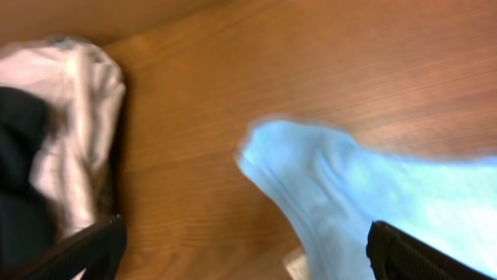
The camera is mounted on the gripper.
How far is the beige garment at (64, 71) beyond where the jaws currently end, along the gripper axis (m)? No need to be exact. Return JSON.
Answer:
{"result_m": 0.17}
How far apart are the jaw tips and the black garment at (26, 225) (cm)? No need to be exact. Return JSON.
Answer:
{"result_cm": 18}
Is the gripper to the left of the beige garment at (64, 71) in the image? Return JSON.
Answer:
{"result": false}
